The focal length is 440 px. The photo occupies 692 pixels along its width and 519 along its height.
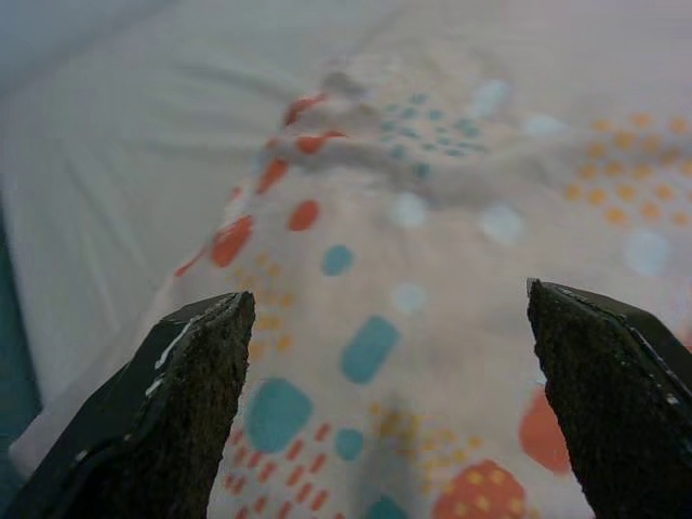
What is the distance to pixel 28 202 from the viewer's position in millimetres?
552

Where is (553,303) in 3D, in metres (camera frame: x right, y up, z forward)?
(0.043, -0.009, 0.095)

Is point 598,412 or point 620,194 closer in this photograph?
point 598,412

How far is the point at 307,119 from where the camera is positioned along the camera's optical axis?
11.06 inches

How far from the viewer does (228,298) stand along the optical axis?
0.10m

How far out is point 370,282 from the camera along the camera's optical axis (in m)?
0.20

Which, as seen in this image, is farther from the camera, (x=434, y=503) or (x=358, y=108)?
(x=358, y=108)

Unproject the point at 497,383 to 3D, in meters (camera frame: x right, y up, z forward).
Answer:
(0.056, -0.046, 0.171)

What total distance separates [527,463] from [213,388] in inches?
5.13

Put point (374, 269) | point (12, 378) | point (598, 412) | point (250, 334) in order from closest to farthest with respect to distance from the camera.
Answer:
point (598, 412)
point (250, 334)
point (374, 269)
point (12, 378)

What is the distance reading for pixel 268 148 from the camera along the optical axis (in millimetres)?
289

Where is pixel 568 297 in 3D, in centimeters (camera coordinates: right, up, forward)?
(4.4, -0.7, 9.0)

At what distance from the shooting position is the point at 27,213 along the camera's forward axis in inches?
21.35

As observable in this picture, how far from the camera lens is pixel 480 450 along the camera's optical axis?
0.544 feet

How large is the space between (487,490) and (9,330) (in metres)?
0.48

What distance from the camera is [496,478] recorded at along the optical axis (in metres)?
0.16

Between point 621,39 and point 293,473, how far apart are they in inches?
10.38

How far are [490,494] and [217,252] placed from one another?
0.608 ft

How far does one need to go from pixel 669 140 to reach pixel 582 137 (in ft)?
0.11

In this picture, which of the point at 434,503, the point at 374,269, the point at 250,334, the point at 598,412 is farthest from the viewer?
the point at 374,269

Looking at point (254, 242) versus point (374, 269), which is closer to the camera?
point (374, 269)

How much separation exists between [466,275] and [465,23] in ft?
0.56

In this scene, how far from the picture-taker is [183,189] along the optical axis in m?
0.51
